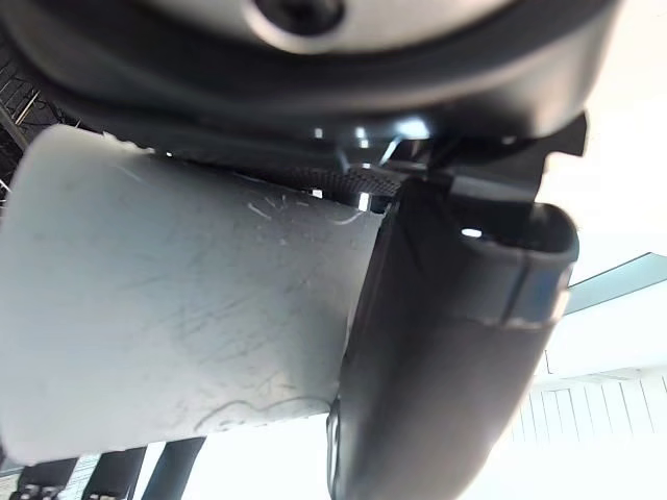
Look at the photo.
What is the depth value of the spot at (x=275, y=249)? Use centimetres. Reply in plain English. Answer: The spot at (x=275, y=249) sits about 8.5 centimeters away.
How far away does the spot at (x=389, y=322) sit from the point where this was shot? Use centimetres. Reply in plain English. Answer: Maybe 6.1 centimeters.
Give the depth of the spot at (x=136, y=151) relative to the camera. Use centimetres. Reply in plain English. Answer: It's roughly 7.5 centimeters from the lens.
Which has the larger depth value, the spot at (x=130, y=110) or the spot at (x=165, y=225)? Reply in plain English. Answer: That would be the spot at (x=165, y=225).
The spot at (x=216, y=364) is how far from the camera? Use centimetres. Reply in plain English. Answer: Its depth is about 7.4 centimeters.
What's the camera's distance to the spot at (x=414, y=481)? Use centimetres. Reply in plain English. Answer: The spot at (x=414, y=481) sits about 6.7 centimeters away.
